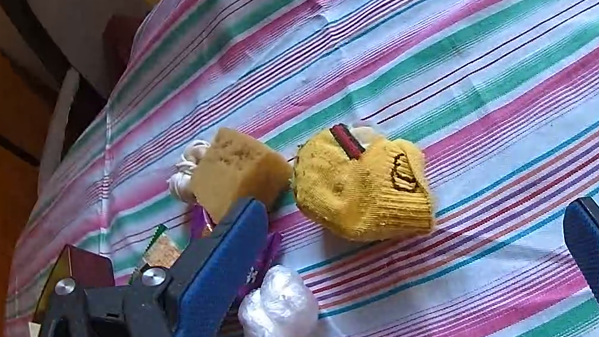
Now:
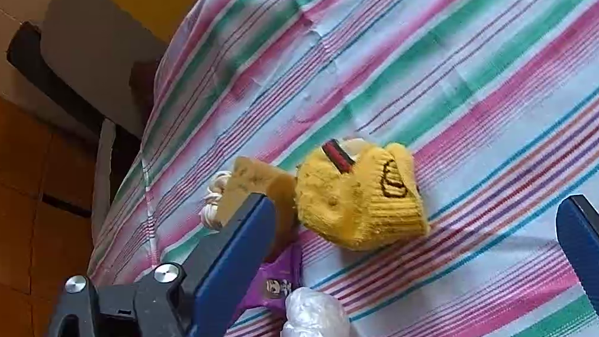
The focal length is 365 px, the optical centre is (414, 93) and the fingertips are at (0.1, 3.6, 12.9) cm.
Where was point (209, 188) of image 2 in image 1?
[182, 155]
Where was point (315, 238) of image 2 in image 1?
[298, 224]
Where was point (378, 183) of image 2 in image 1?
[388, 175]
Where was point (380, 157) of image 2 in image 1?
[391, 150]
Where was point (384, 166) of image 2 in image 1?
[395, 158]
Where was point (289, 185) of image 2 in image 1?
[278, 165]
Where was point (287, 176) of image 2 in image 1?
[278, 155]
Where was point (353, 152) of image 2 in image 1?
[362, 140]
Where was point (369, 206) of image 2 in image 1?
[378, 196]
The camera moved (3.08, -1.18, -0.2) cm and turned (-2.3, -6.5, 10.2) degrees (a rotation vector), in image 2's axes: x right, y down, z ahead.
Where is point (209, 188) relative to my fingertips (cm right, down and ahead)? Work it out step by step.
Same point in image 1: (182, 155)
Lens distortion: large, but it has little effect on this depth
Corrected for the turn = (182, 155) rotated by (2.3, 6.5, -10.2) degrees = (250, 171)
Disparity in x = 250 - 209 = 41 px
Pixels from centre = 250 - 414 = -164 px
Depth = (focal length * move right - pixels from centre * move ahead) / disparity = (365 * 3.08 - (-164) * (-0.2)) / 41 = (1124.2 - 32.8) / 41 = 1091.4 / 41 = 26.6 cm
Right of the camera: about -17.4 cm
Down from the camera: about 8.0 cm
From the fingertips = (right, down, depth) - fingertips = (-17.4, 8.0, 26.6) - (0.1, 3.6, 12.9) = (-17.5, 4.4, 13.7) cm
Between the fingers? no
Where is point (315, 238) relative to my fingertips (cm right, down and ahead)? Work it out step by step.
Same point in image 1: (298, 224)
Lens distortion: large, but it has little effect on this depth
Corrected for the turn = (298, 224) rotated by (2.3, 6.5, -10.2) degrees = (366, 219)
Disparity in x = 366 - 315 = 51 px
Pixels from centre = 366 - 414 = -48 px
Depth = (focal length * move right - pixels from centre * move ahead) / disparity = (365 * 3.08 - (-48) * (-0.2)) / 51 = (1124.2 - 9.6) / 51 = 1114.6 / 51 = 21.9 cm
Right of the camera: about -6.5 cm
Down from the camera: about 9.5 cm
From the fingertips = (right, down, depth) - fingertips = (-6.5, 9.5, 21.9) - (0.1, 3.6, 12.9) = (-6.6, 5.9, 9.0) cm
Between the fingers? no
